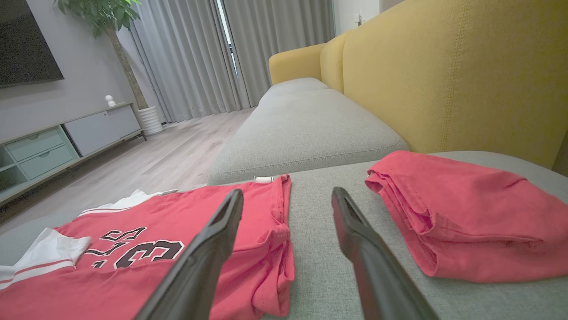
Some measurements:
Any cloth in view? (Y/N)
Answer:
Y
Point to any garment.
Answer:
column 146, row 217
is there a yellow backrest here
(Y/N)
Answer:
Y
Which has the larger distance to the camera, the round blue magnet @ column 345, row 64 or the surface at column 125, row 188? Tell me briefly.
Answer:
I can't find the round blue magnet in this picture.
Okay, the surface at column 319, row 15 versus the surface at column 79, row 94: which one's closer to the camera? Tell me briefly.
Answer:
The surface at column 79, row 94, by the look of it.
